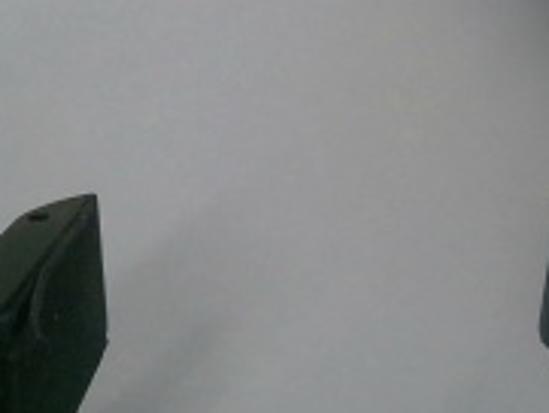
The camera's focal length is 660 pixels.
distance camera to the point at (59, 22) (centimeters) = 20
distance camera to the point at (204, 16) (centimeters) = 23
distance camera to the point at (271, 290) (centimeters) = 18
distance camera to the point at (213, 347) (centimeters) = 16
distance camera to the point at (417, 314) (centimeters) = 19
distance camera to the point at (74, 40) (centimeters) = 20
